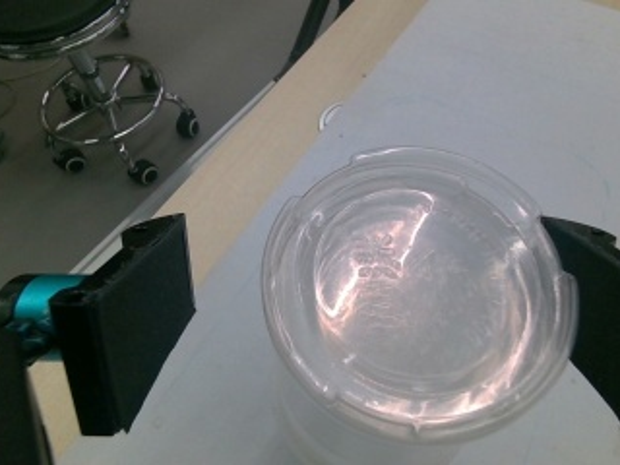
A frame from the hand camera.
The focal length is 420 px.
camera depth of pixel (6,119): 126.0 cm
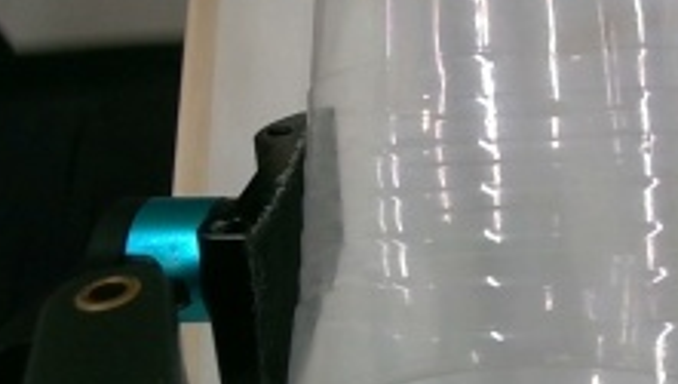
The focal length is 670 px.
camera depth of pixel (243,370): 6.6 cm
